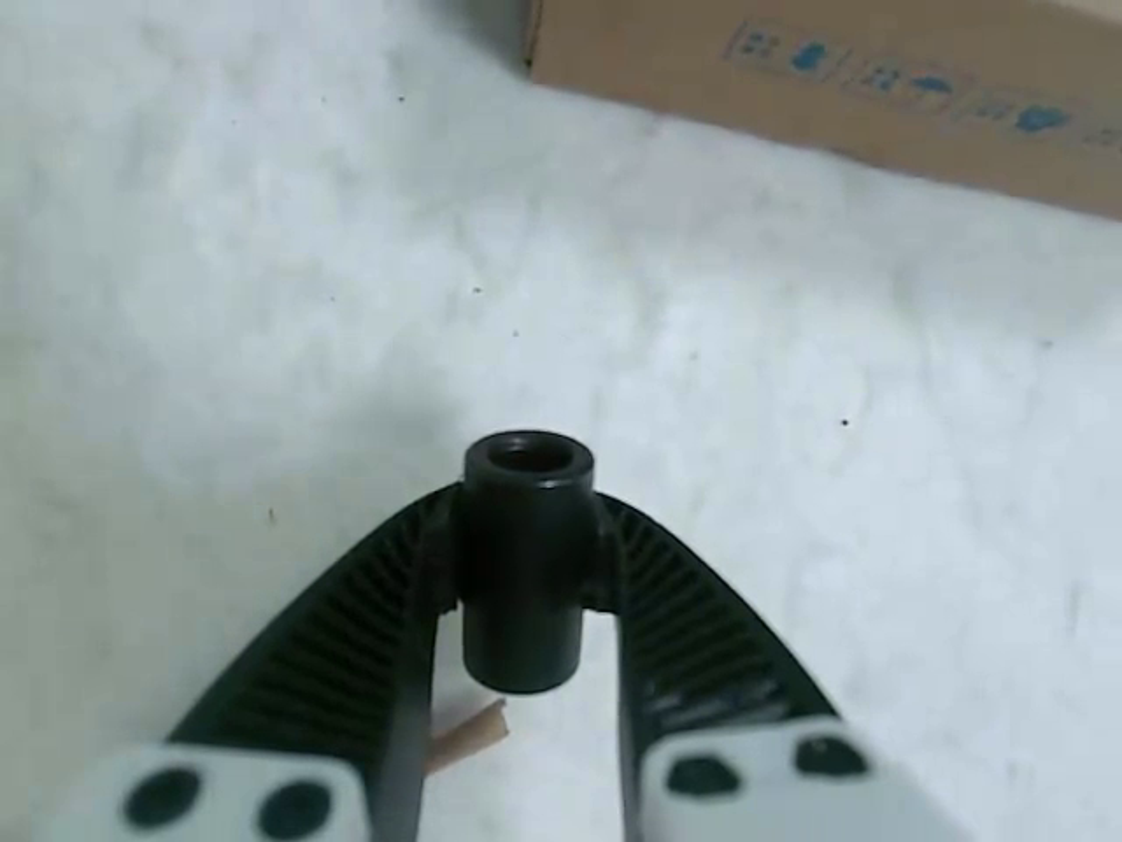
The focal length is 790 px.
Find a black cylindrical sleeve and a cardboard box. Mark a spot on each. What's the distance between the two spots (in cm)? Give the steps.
Black cylindrical sleeve: pixel (528, 535), depth ≈ 11.1 cm
Cardboard box: pixel (667, 42), depth ≈ 13.5 cm
Offset across the image ≈ 8.3 cm
Depth offset = 13.5 − 11.1 = 2.4 cm
Straight-line distance = √(offset across the image² + depth offset²) = √(8.3² + 2.4²) = 8.6 cm
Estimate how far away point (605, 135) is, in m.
0.155
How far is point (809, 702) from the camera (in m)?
0.085
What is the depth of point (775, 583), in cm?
14.6
